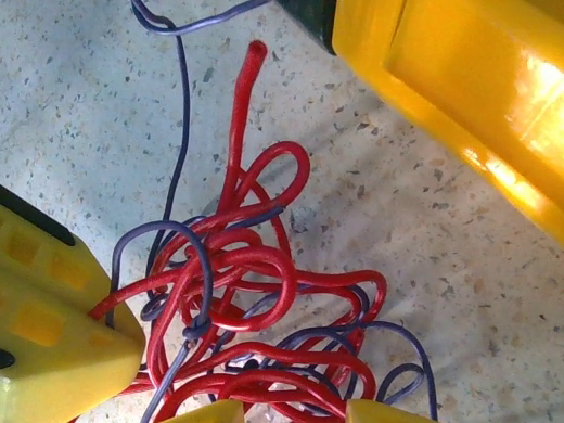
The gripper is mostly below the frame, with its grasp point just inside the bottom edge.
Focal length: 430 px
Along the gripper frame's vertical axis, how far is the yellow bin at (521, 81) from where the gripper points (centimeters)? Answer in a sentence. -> Jog 6.8 cm up.
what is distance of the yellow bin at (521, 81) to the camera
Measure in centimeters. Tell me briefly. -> Close to 6.5 cm.
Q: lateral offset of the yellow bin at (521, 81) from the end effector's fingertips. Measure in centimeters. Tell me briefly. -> 3.5 cm right, more or less.
